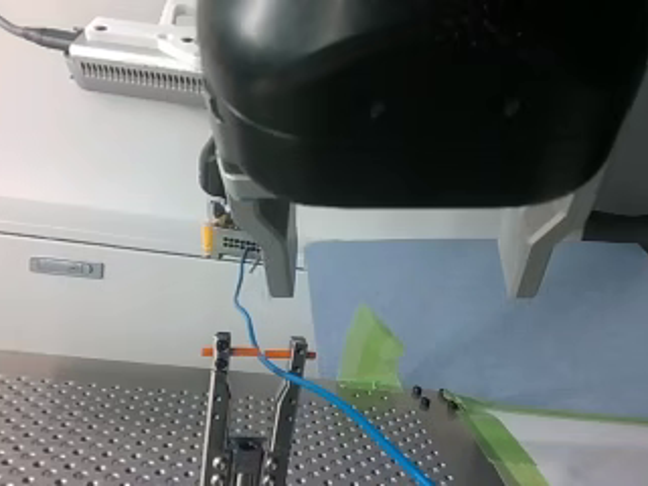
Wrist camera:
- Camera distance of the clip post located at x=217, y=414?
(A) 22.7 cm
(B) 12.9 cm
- A
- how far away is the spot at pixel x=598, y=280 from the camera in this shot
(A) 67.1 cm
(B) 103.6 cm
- B
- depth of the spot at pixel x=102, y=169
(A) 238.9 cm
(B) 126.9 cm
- B
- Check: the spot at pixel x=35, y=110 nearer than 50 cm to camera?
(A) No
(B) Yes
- A
